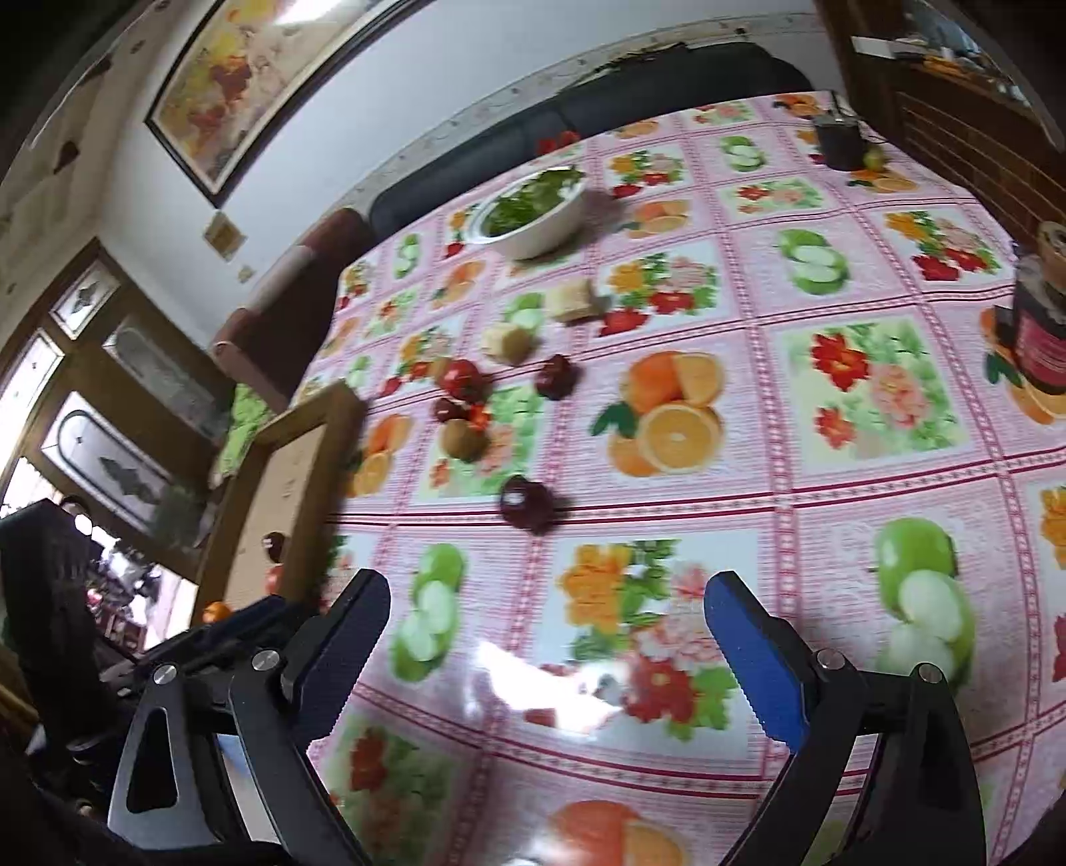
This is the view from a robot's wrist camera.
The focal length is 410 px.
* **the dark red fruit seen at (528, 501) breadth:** 0.03 m
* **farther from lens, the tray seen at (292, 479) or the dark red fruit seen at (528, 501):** The tray
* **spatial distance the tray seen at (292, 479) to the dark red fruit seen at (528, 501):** 0.33 m
